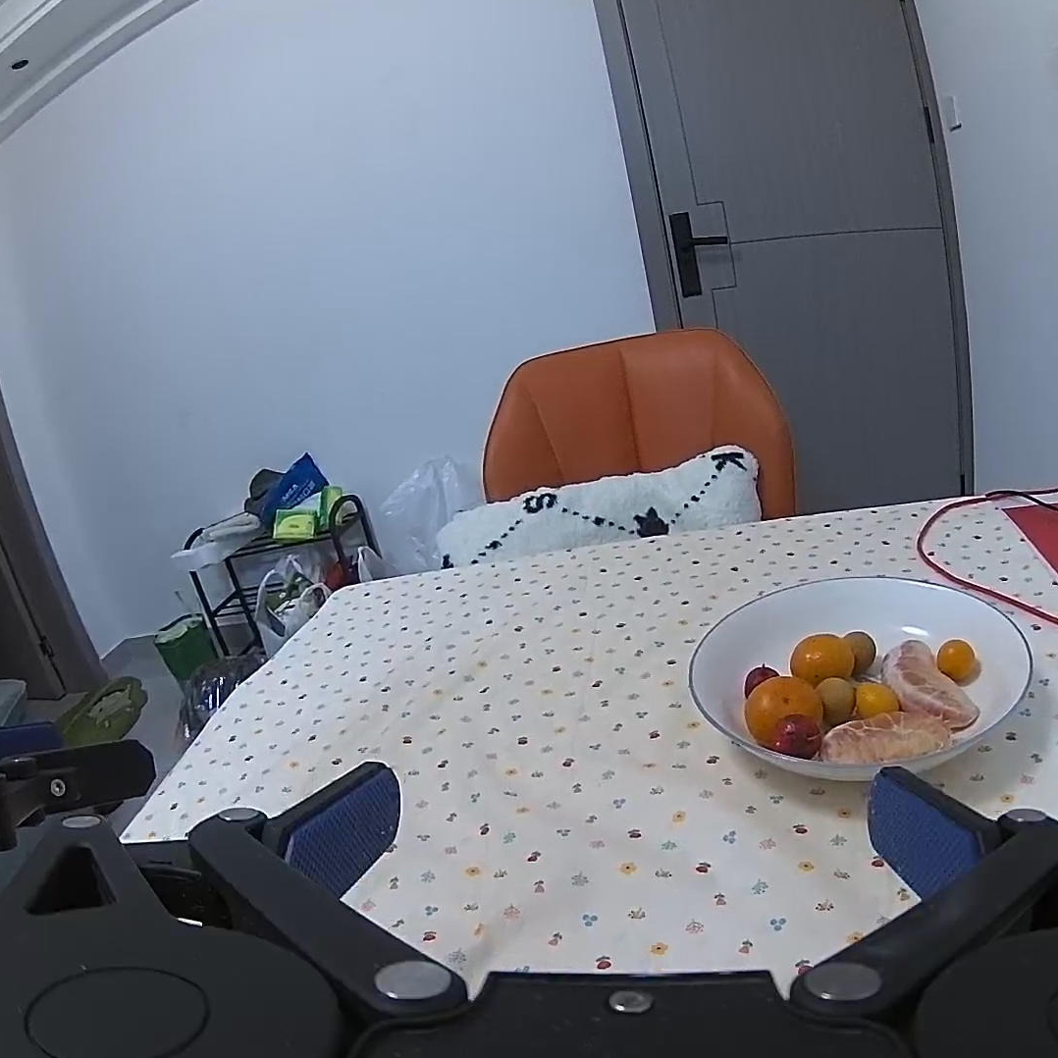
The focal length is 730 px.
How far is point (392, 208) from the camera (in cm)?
185.4
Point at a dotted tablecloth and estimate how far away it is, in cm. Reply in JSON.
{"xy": [561, 694], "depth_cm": 52.5}
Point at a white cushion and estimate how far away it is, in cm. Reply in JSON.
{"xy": [610, 517], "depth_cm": 106.8}
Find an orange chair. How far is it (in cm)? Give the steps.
Location: (640, 409)
Edge pixels: (496, 409), (788, 426)
Size in the image = sqrt((788 - 496)^2 + (426 - 409)^2) = 292 px
Physical size ≈ 45.8 cm
Depth = focal length * physical size / size in the image = 730 * 45.8 / 292 = 114.5 cm
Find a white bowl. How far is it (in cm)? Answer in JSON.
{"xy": [983, 625], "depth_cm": 44.1}
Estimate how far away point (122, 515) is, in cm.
233.8
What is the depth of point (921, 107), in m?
1.609
